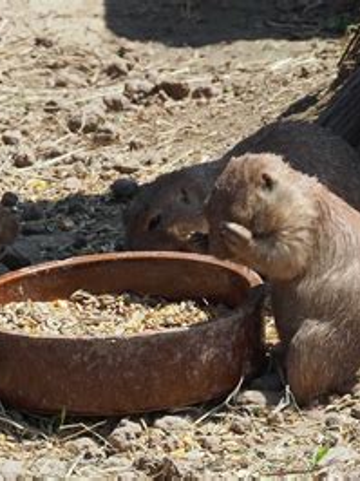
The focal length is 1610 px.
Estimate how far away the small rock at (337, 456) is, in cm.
713.7
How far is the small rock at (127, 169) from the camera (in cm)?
1162.5
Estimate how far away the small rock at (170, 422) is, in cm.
758.6
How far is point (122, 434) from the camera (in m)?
7.461
